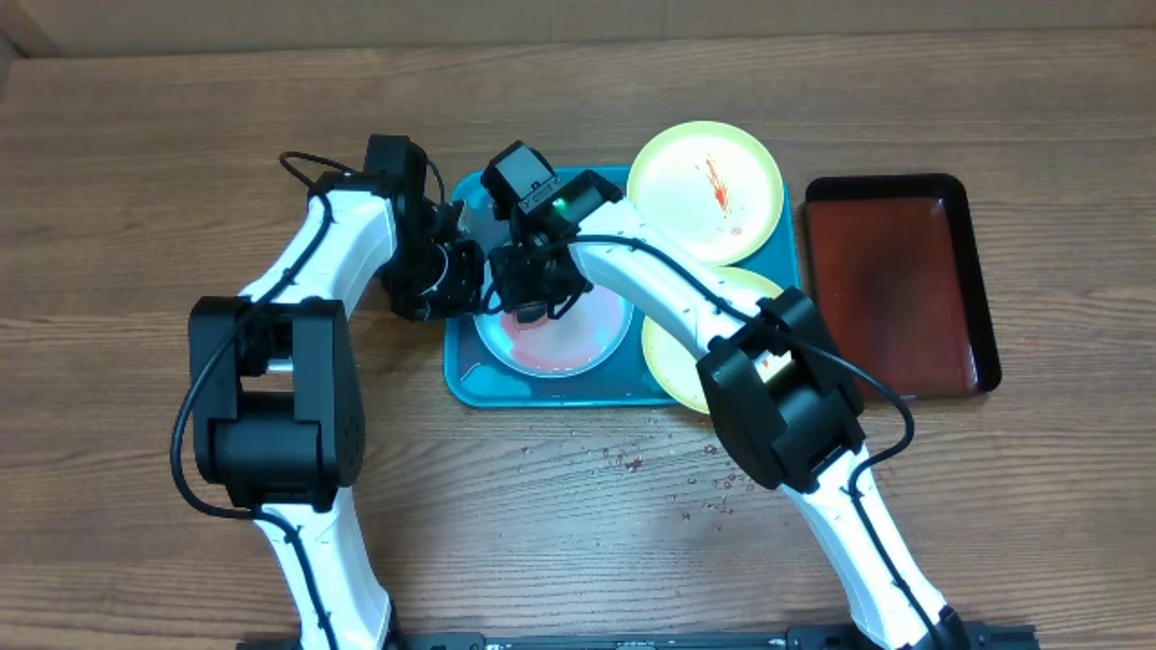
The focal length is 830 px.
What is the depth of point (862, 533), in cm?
61.8
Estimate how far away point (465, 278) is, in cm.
84.3
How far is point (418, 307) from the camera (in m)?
0.85
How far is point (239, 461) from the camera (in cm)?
51.9
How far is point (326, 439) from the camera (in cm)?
51.4
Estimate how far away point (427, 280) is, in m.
0.82
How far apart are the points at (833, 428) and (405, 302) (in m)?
0.47
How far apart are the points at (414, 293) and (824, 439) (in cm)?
43.5
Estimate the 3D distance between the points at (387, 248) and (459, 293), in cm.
16.9
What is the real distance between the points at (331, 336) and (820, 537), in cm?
40.4
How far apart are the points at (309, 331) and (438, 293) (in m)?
0.34
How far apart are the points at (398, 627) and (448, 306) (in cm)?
31.9
